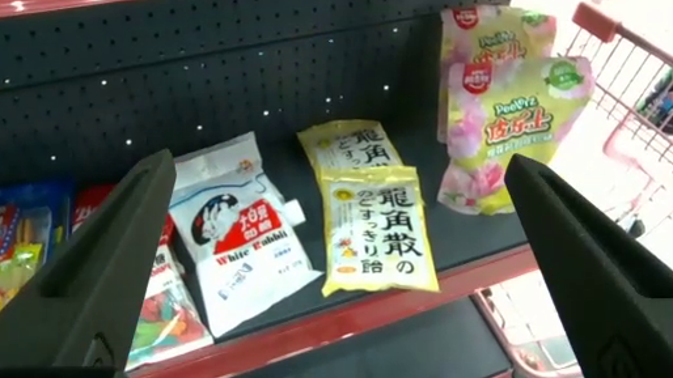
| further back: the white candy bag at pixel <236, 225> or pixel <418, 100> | Pixel <418, 100> |
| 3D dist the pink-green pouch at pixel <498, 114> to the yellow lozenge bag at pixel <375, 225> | 19.1cm |
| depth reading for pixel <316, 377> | 80.0cm |
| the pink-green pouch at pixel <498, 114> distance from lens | 50.3cm |
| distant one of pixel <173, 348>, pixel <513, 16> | Pixel <513, 16> |
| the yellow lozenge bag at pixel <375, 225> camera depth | 53.5cm |
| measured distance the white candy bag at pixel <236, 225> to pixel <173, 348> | 14.6cm |
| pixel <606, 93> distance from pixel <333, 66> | 35.7cm |
